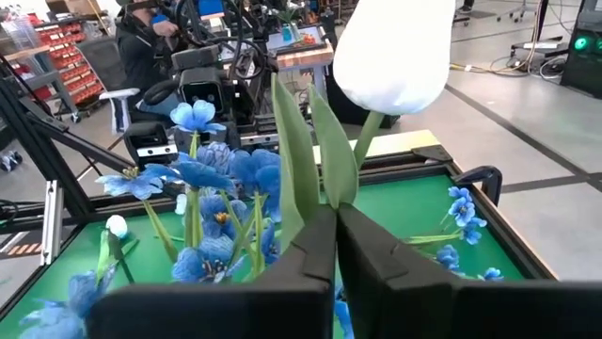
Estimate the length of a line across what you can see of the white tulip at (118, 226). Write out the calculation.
Physical size ≈ 4.4 cm
Edges: (109, 217), (126, 234)
Size in pixels = √((126 - 109)² + (234 - 217)²) = 24 px
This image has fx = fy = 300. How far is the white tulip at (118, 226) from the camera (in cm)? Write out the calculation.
Depth = focal length × physical size / size in pixels = 300 × 4.4 / 24 = 55.0 cm
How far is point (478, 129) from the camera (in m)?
2.31
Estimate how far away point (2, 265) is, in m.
0.57
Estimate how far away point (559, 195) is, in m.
1.58
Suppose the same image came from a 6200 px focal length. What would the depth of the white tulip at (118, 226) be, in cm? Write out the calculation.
Depth = focal length × physical size / size in pixels = 6200 × 4.4 / 24 = 1136.7 cm
